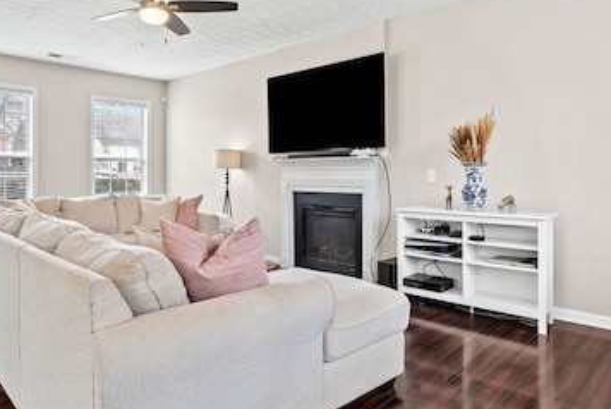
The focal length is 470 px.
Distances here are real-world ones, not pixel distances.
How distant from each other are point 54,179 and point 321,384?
5.61m

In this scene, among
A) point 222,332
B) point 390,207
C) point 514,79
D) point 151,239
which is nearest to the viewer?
point 222,332

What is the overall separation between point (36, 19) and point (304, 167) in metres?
3.14

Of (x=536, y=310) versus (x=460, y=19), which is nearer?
(x=536, y=310)

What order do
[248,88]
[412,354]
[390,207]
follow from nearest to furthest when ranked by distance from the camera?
[412,354], [390,207], [248,88]

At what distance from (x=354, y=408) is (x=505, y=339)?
1.51 meters

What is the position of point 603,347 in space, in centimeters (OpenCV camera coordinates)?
(191, 92, 315)

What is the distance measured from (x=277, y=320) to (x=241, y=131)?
15.5 feet

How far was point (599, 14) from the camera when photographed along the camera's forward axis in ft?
11.3

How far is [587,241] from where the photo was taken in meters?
3.59

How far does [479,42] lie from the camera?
4.04 m

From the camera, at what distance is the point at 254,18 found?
14.8 ft

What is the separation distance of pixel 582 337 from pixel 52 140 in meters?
6.38

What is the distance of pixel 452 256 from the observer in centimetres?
393

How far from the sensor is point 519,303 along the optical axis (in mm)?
3702

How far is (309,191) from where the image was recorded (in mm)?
5413

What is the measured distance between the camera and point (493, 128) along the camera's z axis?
13.0 ft

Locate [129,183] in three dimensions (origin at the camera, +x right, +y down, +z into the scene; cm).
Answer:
(-276, -34, 714)

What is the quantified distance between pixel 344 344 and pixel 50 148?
18.6 feet

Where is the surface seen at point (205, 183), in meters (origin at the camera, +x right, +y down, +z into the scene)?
(-1.49, -0.32, 6.81)

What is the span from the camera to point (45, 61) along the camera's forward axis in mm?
6047

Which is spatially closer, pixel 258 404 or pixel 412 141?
pixel 258 404

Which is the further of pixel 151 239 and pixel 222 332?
pixel 151 239
